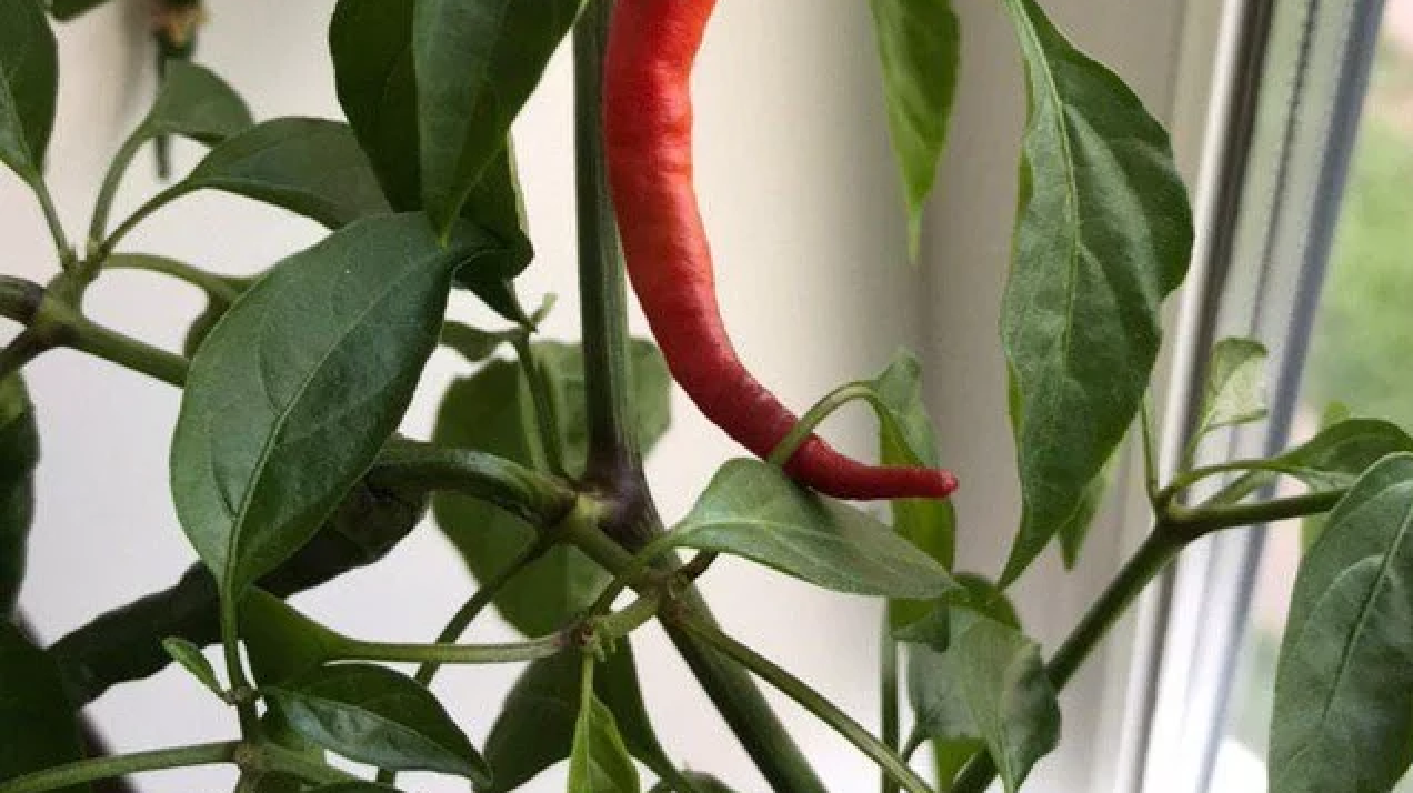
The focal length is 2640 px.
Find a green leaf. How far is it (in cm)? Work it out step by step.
Position in the image: (1080, 269)
Endpoints: (1018, 571), (1089, 56)
Apparent size = sqrt((1089 - 1018)^2 + (571 - 56)^2) = 520 px
Physical size: about 6.8 cm
Distance = focal length * physical size / apparent size = 2640 * 6.8 / 520 = 34.5 cm
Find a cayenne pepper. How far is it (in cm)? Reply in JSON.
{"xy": [665, 178], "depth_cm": 38.2}
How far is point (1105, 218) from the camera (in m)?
0.346
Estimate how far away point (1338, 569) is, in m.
0.349
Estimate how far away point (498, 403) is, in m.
0.506
